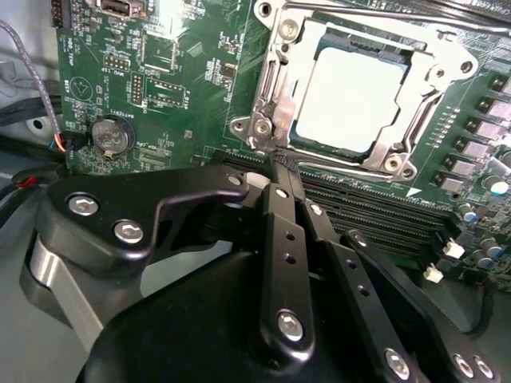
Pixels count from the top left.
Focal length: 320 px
**Question:** How wide does the coin battery located at column 110, row 134 measure?
[A] 1.2cm
[B] 2.2cm
**Answer:** [B] 2.2cm

**Question:** Report the point-to-point distance between the green motherboard located at column 184, row 104 and the cpu cover located at column 273, row 76.
[A] 6.9cm
[B] 4.9cm
[C] 9.6cm
[D] 3.5cm
**Answer:** [B] 4.9cm

**Question:** Can you see whether the thin metal lever rod located at column 399, row 15 or the coin battery located at column 110, row 134 is farther from the camera?
[A] the thin metal lever rod
[B] the coin battery
**Answer:** [B] the coin battery

**Question:** the depth at the cpu cover located at column 273, row 76?
[A] 30.3cm
[B] 14.6cm
**Answer:** [B] 14.6cm

